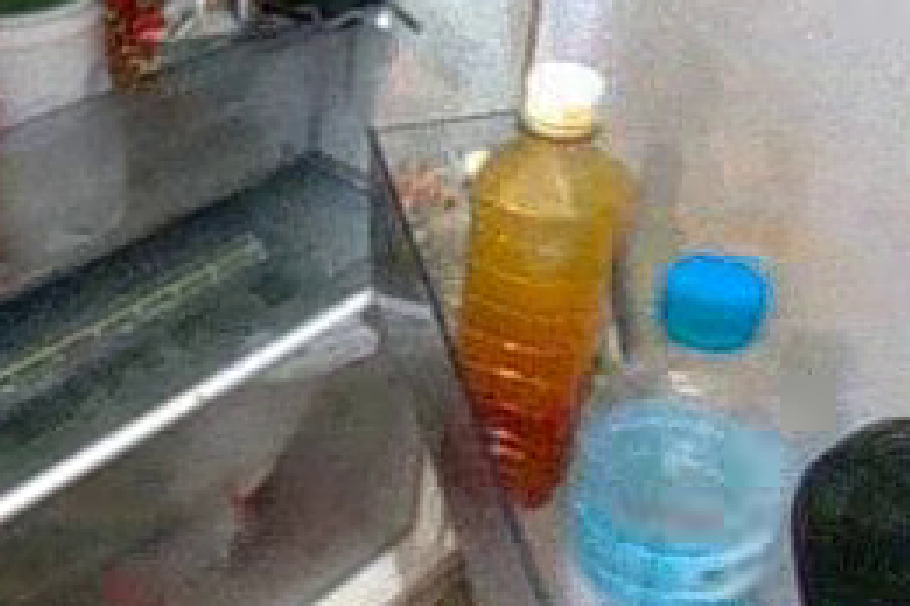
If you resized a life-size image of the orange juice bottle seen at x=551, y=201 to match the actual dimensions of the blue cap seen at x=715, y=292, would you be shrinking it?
Yes.

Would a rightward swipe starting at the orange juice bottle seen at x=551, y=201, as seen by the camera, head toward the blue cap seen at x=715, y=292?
Yes.

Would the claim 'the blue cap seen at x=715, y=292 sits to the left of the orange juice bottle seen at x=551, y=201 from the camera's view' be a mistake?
Yes.

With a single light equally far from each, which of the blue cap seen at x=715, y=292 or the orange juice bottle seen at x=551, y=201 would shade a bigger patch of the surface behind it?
The orange juice bottle.

